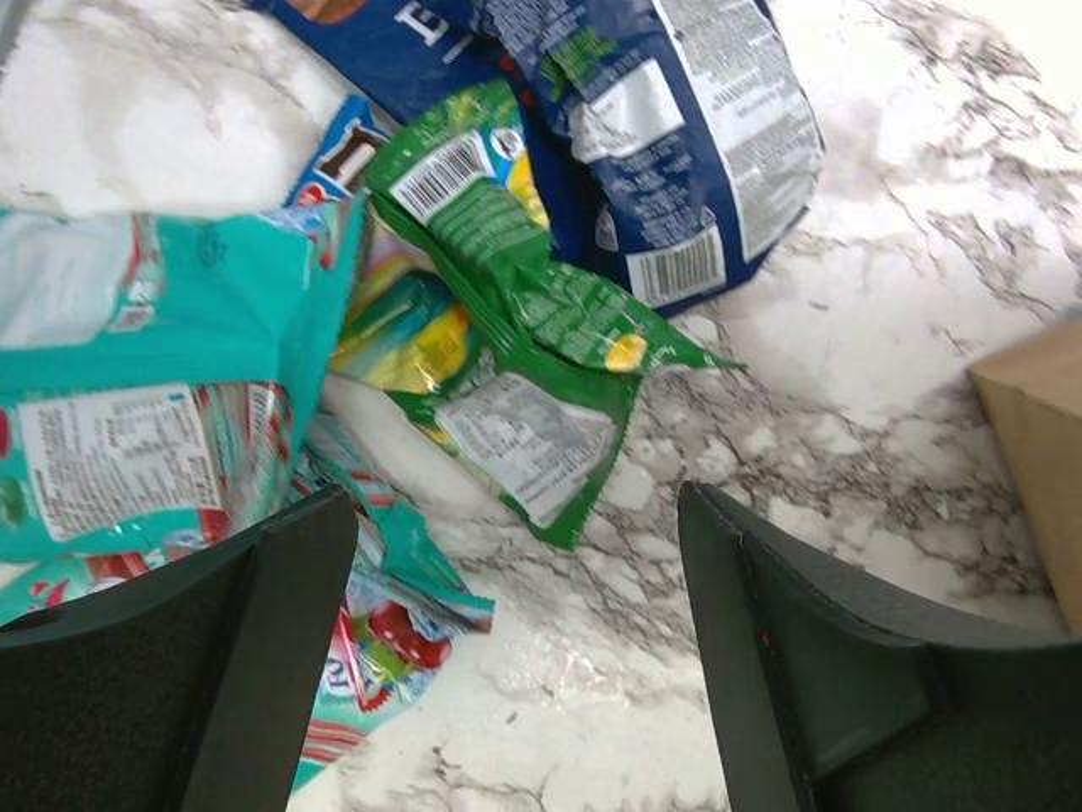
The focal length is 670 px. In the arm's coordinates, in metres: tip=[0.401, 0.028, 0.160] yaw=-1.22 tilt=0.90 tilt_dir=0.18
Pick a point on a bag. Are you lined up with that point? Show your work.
Bag: pixel (719, 144)
Where the gripper would land, going straight down: (463, 461)
Gap right in the image: about 0.094 m
Gap up in the image: about 0.121 m
Image right, in the arm's axes = (cos(yaw), sin(yaw)) = (cos(-1.22), sin(-1.22)) = (0.344, -0.939)
Image up, in the arm's axes = (-sin(yaw), cos(yaw)) = (0.939, 0.344)
Move = gap right * image right + gap up * image up = 0.094 * (0.344, -0.939) + 0.121 * (0.939, 0.344) = (0.146, -0.047) m
Target = tip + move = (0.401, 0.028) + (0.146, -0.047) = (0.547, -0.019) m
Distance to move = sqrt(0.146^2 + (-0.047)^2) = 0.153 m
Lined up (within 0.02 m)? 0.153 >= 0.02, so no
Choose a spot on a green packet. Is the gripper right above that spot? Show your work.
Green packet: pixel (508, 322)
Where the gripper would land, going straight down: (463, 461)
Gap right in the image: about 0.010 m
Gap up in the image: about 0.048 m
Image right, in the arm's axes = (cos(yaw), sin(yaw)) = (cos(-1.22), sin(-1.22)) = (0.344, -0.939)
Image up, in the arm's axes = (-sin(yaw), cos(yaw)) = (0.939, 0.344)
Move = gap right * image right + gap up * image up = 0.010 * (0.344, -0.939) + 0.048 * (0.939, 0.344) = (0.049, 0.007) m
Target = tip + move = (0.401, 0.028) + (0.049, 0.007) = (0.450, 0.035) m
Distance to move = sqrt(0.049^2 + 0.007^2) = 0.049 m
Lined up (within 0.02 m)? 0.049 >= 0.02, so no
